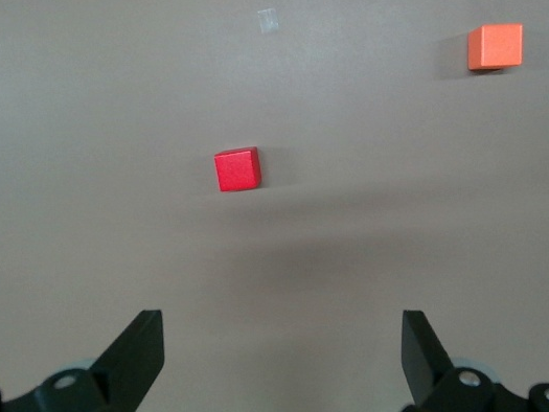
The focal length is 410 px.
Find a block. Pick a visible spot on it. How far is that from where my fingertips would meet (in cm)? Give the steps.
Where the fingertips would meet: at (284, 318), depth ≈ 16.4 cm
Block: at (496, 45), depth ≈ 49.2 cm
Ahead = object depth - fingertip depth = 49.2 - 16.4 = 32.8 cm
Right of the fingertips ≈ 23.8 cm
Down from the fingertips ≈ -20.9 cm
Total distance = √(ahead² + right² + down²) = √(32.8² + 23.8² + (-20.9)²) = 45.6 cm
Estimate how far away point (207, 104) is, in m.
0.555
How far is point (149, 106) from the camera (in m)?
0.557
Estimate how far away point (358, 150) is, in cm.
55.7
